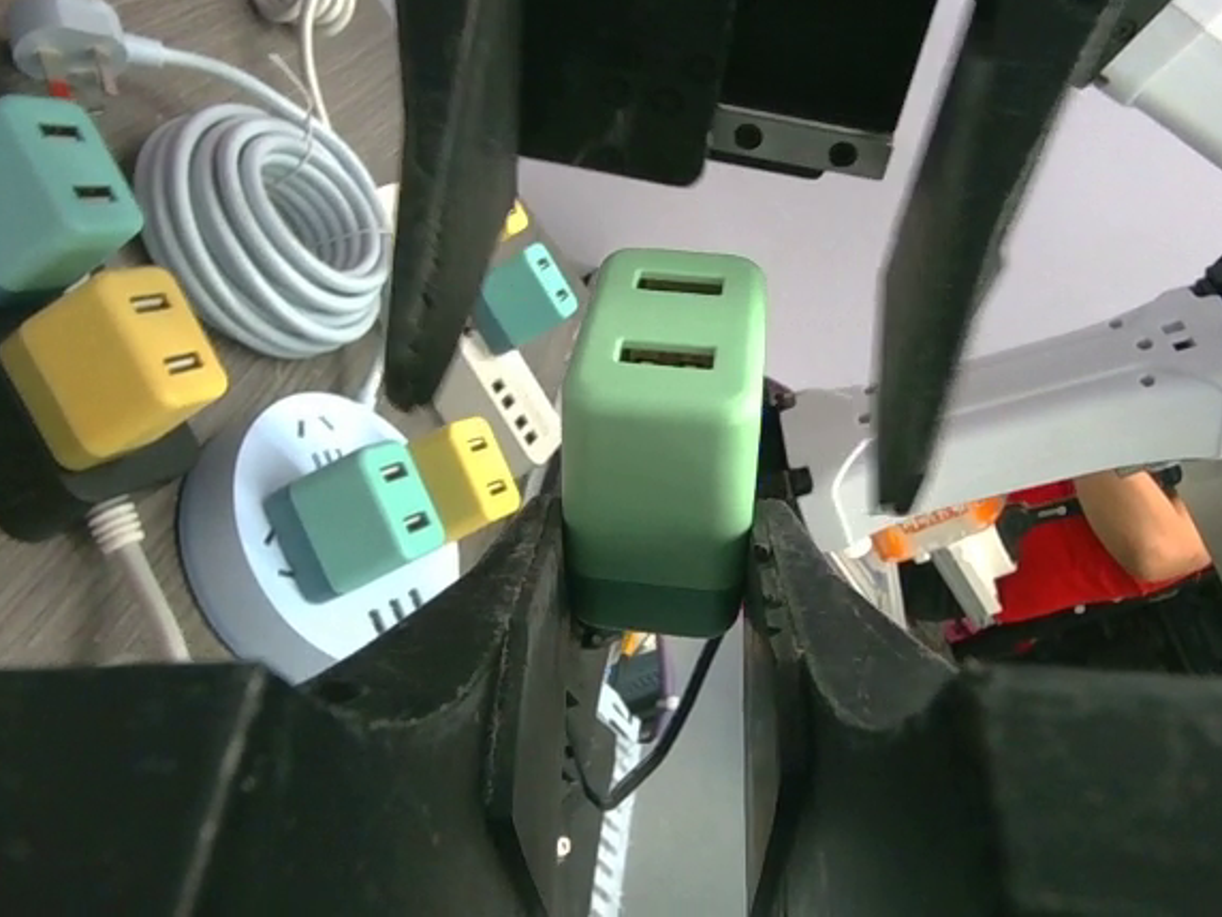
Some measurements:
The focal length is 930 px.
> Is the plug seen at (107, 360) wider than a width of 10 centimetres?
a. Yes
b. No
b.
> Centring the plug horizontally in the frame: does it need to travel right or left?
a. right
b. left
a.
